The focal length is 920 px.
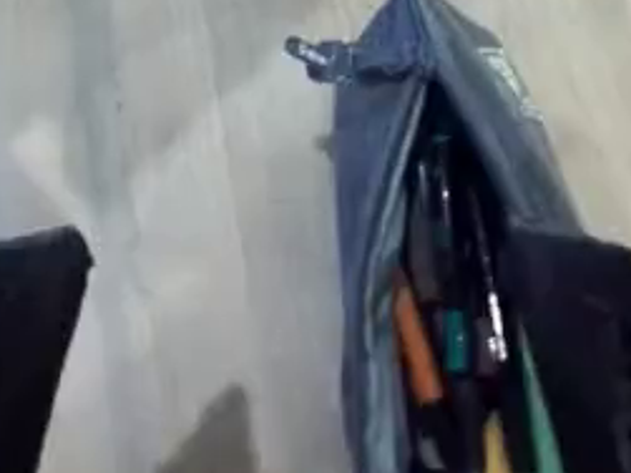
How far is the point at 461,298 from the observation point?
359mm

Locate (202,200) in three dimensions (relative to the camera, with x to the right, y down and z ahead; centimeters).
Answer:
(-5.2, -1.7, 42.0)

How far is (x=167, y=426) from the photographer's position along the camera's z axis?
398 millimetres

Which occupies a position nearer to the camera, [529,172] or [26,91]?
[529,172]

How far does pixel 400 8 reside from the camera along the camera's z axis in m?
0.350

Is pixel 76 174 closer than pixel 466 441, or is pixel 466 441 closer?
pixel 466 441

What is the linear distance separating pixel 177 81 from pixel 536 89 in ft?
0.551

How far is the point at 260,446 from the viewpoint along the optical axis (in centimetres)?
39.3

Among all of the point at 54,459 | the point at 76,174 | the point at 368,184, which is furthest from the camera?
the point at 76,174

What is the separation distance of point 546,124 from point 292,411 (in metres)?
0.171

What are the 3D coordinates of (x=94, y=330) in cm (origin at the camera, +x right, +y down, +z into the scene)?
(-9.8, 4.2, 40.9)

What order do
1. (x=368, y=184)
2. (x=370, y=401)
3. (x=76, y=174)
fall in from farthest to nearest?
(x=76, y=174), (x=368, y=184), (x=370, y=401)

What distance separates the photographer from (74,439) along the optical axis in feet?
1.309

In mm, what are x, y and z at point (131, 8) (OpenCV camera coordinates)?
(-90, -112, 444)

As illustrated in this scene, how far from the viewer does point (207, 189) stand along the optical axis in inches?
16.56

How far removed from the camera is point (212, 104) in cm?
43.0

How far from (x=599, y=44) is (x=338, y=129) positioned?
0.436 feet

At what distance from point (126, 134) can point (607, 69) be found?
0.737 ft

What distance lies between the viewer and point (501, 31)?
1.408 feet

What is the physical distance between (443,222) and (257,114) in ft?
0.378

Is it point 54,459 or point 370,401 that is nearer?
point 370,401

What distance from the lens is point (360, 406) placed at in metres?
0.311
